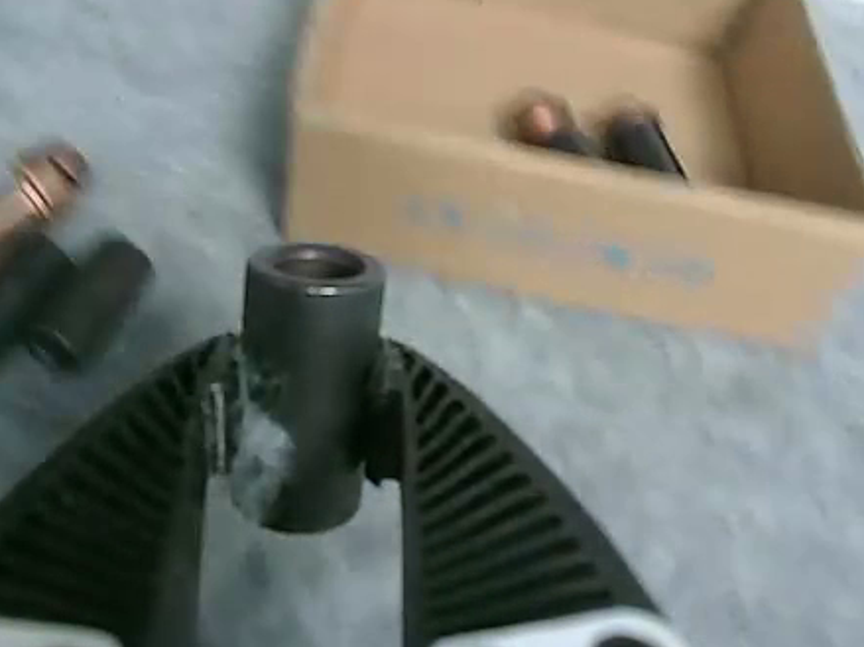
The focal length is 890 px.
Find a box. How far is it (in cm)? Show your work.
Pixel: (585, 242)
Edges: (299, 37), (862, 164)
Apparent size = √((862 - 299)² + (164 - 37)²) = 577 px
True size ≈ 15.5 cm
Depth = focal length · true size / apparent size = 890 · 15.5 / 577 = 23.9 cm
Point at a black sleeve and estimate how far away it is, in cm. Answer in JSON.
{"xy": [313, 315], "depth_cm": 11.7}
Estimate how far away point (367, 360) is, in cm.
12.3
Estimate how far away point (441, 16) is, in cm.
34.5
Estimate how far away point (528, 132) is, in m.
0.29
